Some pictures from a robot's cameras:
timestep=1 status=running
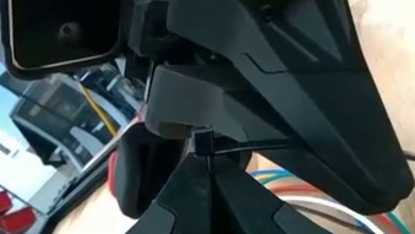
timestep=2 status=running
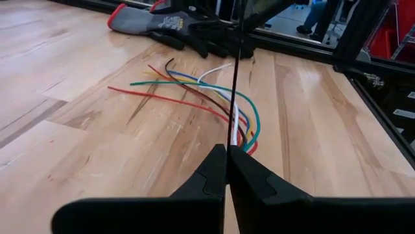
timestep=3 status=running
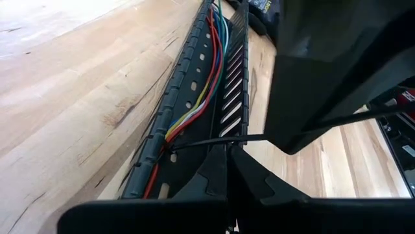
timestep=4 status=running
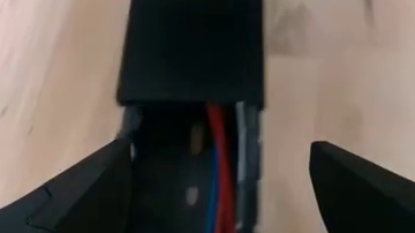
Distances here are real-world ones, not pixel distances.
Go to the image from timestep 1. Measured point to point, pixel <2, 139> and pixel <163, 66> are 3.770 m apart.
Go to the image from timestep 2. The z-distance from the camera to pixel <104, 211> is 0.035 m.
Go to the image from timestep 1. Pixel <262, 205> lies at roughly 0.075 m from the camera.
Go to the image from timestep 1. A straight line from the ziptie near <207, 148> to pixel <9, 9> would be 0.081 m long.
